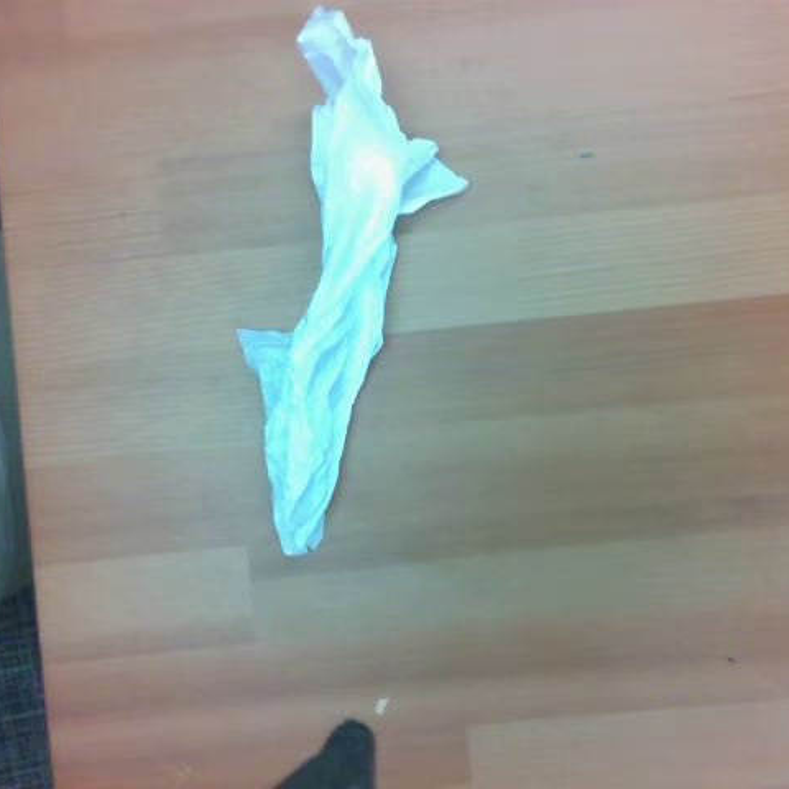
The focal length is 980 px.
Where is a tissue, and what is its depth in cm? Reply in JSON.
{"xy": [373, 173], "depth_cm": 39.3}
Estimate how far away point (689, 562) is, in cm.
40.6
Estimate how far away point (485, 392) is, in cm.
40.7
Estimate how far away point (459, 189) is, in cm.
40.6
